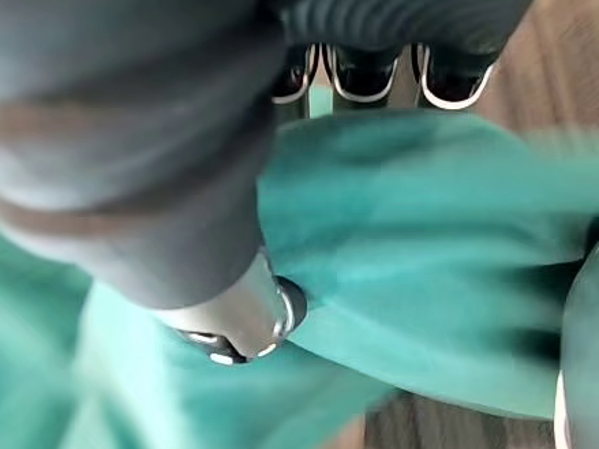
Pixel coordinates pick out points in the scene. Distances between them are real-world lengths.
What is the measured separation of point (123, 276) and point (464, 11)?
0.214ft

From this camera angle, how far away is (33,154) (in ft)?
0.149

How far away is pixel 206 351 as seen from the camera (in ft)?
0.284

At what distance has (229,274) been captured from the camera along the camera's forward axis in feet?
0.232

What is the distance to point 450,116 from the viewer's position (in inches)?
4.44

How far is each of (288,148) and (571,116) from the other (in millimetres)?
568

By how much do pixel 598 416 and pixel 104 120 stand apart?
10.1 centimetres

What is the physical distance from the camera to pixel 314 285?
0.352ft

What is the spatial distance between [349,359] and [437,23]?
0.077 m

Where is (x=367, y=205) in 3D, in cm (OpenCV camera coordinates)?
(1.8, -0.5, 10.7)

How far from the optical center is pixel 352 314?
0.336 feet

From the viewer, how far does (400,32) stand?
0.068m

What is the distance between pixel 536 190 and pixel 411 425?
0.616 metres

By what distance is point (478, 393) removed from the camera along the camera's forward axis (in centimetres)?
10.2

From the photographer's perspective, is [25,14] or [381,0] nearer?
[25,14]

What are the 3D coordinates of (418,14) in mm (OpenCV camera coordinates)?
(18, -31, 65)

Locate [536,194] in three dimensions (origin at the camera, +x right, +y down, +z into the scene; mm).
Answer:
(61, -8, 104)

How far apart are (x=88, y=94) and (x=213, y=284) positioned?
1.38 inches

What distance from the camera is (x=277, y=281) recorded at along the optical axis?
94 millimetres
